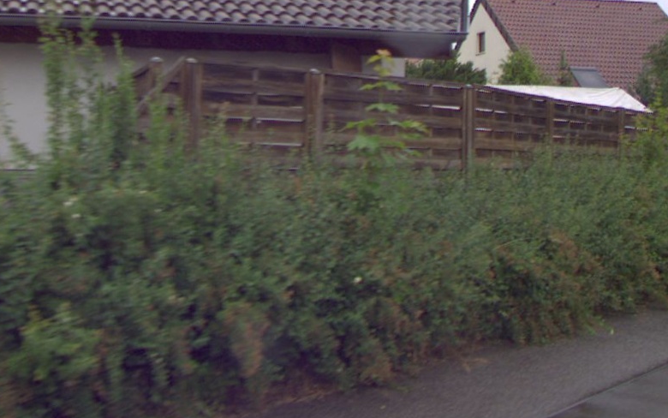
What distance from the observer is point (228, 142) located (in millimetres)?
4824

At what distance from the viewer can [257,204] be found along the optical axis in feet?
15.7

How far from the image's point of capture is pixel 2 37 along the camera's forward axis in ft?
23.1

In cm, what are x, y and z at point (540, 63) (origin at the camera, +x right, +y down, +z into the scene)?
(828, -576, 3647)

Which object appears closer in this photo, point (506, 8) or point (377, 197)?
point (377, 197)

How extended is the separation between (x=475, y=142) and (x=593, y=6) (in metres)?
35.6

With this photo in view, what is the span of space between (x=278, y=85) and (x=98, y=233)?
240 centimetres

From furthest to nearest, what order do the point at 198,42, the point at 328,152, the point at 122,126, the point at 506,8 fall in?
the point at 506,8 → the point at 198,42 → the point at 328,152 → the point at 122,126

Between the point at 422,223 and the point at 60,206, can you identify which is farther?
the point at 422,223

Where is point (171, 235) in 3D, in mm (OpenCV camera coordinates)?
(-881, 140, 4556)

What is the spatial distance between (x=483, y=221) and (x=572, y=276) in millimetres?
1029

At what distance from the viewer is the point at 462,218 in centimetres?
639

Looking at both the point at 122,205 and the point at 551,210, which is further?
the point at 551,210

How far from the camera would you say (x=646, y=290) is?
838 centimetres

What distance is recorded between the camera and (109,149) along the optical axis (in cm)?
483

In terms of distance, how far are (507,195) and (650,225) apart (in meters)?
1.81

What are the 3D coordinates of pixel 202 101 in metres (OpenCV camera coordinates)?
(-0.89, -0.69, 5.67)

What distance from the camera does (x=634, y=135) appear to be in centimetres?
948

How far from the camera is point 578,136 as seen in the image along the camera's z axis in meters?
9.83

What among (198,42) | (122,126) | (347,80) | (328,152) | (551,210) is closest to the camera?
(122,126)

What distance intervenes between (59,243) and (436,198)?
11.8ft

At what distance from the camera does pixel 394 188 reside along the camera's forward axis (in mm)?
5867

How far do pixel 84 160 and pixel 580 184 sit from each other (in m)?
5.16
